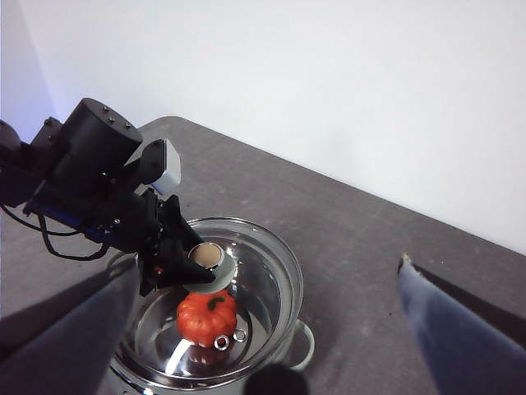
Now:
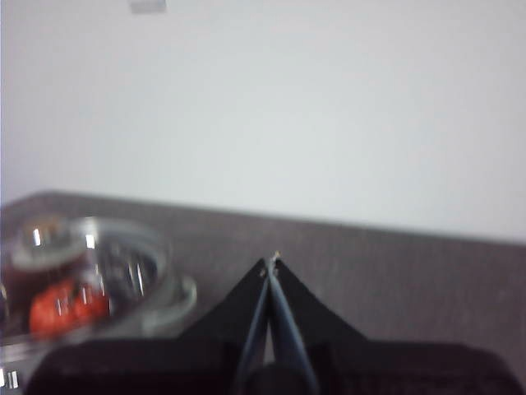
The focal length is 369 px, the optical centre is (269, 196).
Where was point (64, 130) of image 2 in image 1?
[194, 65]
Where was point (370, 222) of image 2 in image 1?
[486, 237]
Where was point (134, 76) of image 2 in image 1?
[271, 29]
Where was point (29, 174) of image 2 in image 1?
[158, 96]
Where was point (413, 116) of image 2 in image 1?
out of view
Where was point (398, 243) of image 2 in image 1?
[511, 277]
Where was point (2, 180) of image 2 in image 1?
[133, 95]
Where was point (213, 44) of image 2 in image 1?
[366, 12]
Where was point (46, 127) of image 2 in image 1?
[177, 58]
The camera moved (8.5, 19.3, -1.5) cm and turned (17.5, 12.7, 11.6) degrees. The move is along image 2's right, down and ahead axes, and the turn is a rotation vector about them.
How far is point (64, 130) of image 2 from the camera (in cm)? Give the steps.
Same point in image 1: (194, 65)
Lens distortion: small
With the camera's turn undone = (194, 65) rotated by (-17.5, -12.7, -11.6) degrees = (95, 204)
Shift in y = 204 - 130 = 74 px
Pixels from centre = 204 - 196 = 8 px
Depth = (focal length · move down - pixels from centre · move ahead) / shift = (369 · 19.3 - 8 · (-1.5)) / 74 = (7121.7 - (-12)) / 74 = 7133.7 / 74 = 96.4 cm
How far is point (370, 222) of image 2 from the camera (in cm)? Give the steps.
Same point in image 1: (486, 237)
Lens distortion: small
With the camera's turn undone = (486, 237) rotated by (-17.5, -12.7, -11.6) degrees = (411, 311)
Shift in y = 311 - 222 = 89 px
Pixels from centre = 311 - 196 = 115 px
Depth = (focal length · move down - pixels from centre · move ahead) / shift = (369 · 19.3 - 115 · (-1.5)) / 89 = (7121.7 - (-172.5)) / 89 = 7294.2 / 89 = 82.0 cm
